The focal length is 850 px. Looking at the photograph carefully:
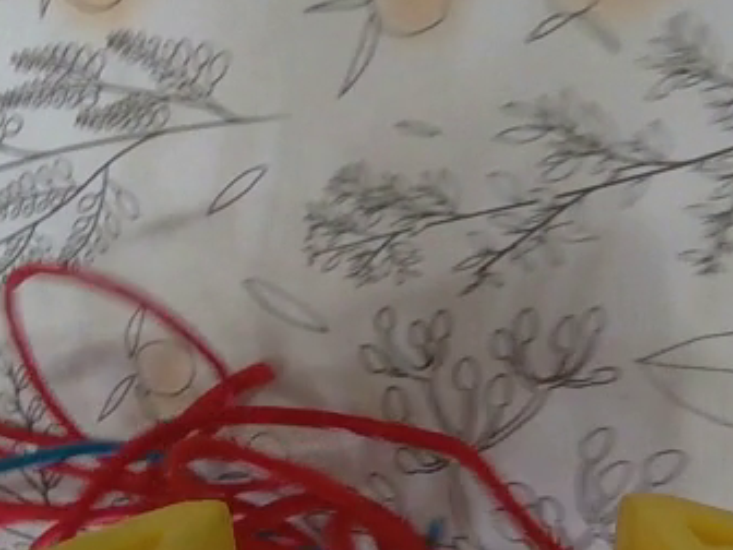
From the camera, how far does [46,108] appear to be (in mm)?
131

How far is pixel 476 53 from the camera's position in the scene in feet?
0.384

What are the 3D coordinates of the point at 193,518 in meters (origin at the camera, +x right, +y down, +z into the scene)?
(-0.017, 0.024, 0.087)

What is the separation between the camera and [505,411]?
0.405 ft

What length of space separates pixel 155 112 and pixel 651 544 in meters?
0.090

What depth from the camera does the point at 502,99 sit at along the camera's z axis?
4.61 inches

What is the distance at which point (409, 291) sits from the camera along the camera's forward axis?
124mm

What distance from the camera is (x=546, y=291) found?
0.120m

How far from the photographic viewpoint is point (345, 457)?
12.9 cm

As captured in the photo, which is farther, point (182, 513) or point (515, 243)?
point (515, 243)

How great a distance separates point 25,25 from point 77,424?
6.2 cm

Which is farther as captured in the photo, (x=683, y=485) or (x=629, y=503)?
(x=683, y=485)

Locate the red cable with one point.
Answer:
(217, 402)

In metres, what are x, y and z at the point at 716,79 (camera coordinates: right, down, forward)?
(0.047, -0.026, 0.111)

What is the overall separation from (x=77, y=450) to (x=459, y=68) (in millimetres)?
84

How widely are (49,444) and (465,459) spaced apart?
2.59 inches

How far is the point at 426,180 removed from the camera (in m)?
0.121
